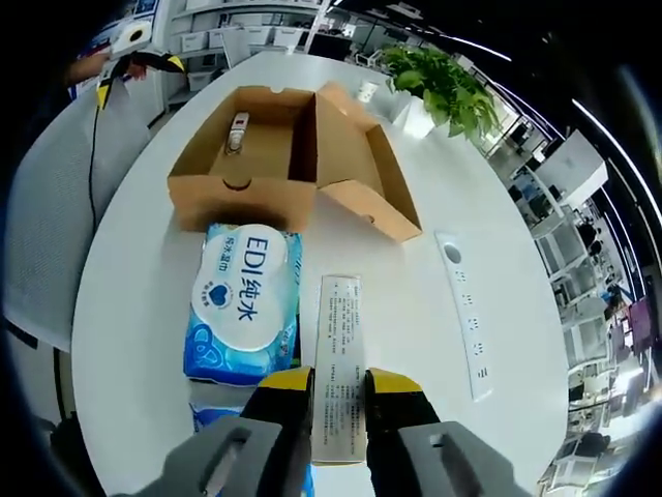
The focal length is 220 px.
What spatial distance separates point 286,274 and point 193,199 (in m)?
0.127

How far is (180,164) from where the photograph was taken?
0.535 ft

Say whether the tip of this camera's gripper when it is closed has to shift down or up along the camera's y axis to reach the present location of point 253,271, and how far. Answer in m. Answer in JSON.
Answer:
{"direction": "up", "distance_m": 0.052}

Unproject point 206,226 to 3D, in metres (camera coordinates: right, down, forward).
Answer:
(-0.157, -0.048, 0.217)

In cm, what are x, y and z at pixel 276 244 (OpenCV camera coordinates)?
(-5.6, -2.0, 18.4)

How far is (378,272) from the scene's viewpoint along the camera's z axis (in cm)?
28.2

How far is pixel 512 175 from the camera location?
322.7cm

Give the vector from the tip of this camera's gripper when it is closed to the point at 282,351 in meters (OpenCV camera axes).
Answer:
(-0.058, 0.013, 0.037)

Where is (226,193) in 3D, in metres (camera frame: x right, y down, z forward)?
(-0.109, -0.071, 0.179)

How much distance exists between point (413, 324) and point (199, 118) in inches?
22.77

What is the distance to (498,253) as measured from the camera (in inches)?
16.76

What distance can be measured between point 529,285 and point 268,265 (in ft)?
2.084

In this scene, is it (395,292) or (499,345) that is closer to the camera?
(395,292)

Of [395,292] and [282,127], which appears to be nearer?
[395,292]

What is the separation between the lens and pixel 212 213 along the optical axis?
20.1cm

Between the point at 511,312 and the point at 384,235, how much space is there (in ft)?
1.089

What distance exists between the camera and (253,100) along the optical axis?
0.305 meters

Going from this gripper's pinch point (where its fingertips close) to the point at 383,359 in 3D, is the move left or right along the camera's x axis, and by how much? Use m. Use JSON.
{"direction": "right", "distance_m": 0.037}

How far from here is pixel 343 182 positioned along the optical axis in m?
0.179

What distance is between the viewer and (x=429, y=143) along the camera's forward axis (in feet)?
1.908

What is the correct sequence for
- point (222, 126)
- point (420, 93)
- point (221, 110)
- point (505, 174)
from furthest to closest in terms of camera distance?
1. point (505, 174)
2. point (420, 93)
3. point (222, 126)
4. point (221, 110)

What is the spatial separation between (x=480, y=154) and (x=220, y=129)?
1.088 metres

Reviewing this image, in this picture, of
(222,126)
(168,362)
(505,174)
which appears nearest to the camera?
(168,362)

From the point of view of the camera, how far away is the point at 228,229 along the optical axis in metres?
0.181

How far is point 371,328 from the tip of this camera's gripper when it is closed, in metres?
0.120

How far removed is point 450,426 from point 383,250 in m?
0.263

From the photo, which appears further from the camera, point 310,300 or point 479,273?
point 479,273
